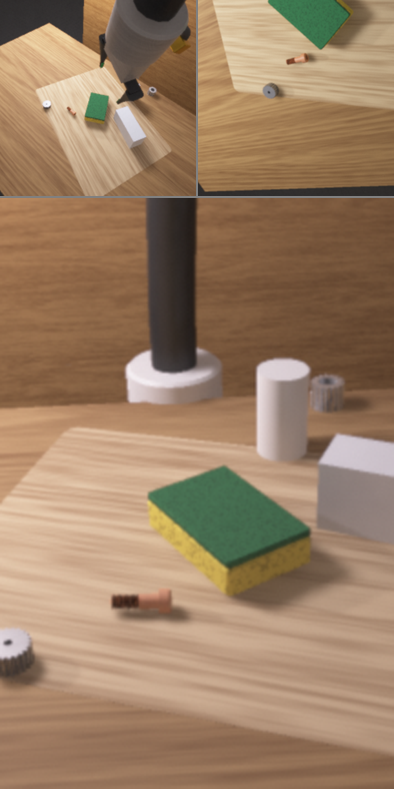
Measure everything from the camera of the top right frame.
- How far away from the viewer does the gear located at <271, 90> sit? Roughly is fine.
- The depth is 17 in.
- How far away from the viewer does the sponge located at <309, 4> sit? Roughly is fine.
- The depth is 13 in.
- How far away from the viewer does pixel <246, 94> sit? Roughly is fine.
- The depth is 19 in.
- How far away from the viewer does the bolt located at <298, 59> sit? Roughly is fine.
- The depth is 15 in.
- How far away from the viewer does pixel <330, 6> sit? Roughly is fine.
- The depth is 12 in.
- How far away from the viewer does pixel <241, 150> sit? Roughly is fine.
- The depth is 23 in.
